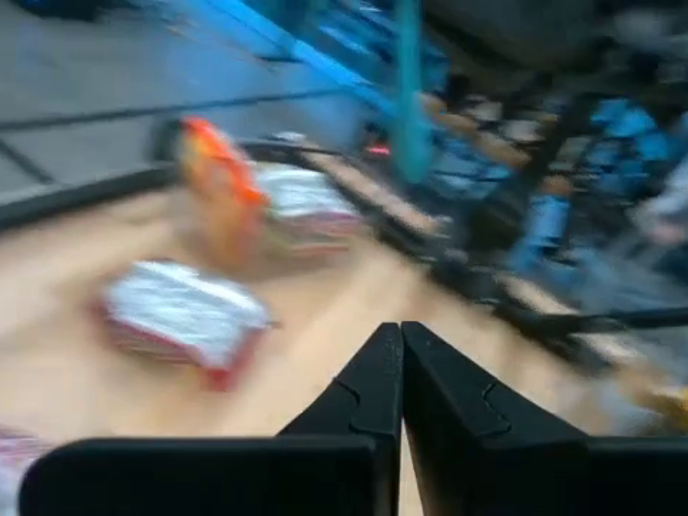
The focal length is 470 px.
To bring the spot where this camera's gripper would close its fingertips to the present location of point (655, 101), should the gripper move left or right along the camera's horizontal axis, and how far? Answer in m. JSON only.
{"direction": "right", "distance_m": 0.151}

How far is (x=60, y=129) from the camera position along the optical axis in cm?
211.8

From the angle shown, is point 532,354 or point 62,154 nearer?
point 532,354

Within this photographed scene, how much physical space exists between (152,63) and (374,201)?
295.6cm

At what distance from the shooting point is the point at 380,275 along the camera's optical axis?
2.068ft

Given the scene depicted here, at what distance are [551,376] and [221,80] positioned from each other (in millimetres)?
3355

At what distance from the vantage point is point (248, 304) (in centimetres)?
38.1

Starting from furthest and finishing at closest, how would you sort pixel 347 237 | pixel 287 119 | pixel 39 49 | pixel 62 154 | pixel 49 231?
pixel 287 119 > pixel 39 49 > pixel 62 154 > pixel 347 237 > pixel 49 231

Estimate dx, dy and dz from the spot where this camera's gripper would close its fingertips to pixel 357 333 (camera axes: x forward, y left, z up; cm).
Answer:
(40.2, -0.1, -6.3)

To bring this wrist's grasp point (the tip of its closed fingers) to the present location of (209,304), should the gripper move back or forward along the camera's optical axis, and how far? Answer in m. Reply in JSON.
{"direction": "forward", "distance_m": 0.259}

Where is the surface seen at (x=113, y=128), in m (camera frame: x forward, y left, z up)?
(2.314, 1.125, 0.636)

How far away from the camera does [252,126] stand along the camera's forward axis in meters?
2.961

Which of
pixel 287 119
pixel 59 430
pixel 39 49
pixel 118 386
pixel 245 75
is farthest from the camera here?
pixel 245 75

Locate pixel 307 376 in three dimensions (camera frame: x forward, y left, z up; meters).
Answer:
(0.431, 0.033, -0.109)

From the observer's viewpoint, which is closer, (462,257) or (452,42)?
(452,42)

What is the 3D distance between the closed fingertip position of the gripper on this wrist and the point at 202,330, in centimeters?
26.9

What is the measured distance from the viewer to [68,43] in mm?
2840

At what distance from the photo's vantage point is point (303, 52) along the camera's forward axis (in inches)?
173.21

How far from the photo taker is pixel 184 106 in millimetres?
2846

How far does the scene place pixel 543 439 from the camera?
0.183ft

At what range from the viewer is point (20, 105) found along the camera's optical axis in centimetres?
213.3

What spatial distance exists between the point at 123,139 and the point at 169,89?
2.689ft

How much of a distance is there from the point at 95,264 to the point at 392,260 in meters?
0.387

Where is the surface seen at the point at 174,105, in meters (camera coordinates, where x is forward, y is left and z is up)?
(2.792, 1.004, 0.906)

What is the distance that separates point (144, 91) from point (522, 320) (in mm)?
2753

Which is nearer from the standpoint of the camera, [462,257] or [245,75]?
[462,257]

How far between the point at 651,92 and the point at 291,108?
3520mm
